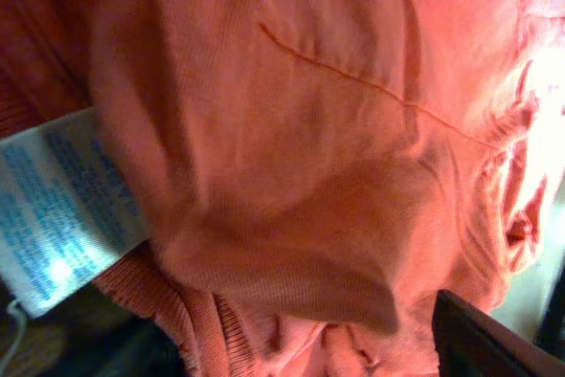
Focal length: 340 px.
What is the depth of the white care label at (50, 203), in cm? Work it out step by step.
Physical size ≈ 3.4 cm
Edge pixels: (18, 134), (87, 282)
Apparent size = √((87 − 18)² + (282 − 134)²) = 163 px
Distance = focal length × physical size ÷ apparent size = 340 × 3.4 ÷ 163 = 7.1 cm
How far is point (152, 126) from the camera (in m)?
0.075
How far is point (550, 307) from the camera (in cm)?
47.0
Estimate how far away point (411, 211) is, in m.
0.115
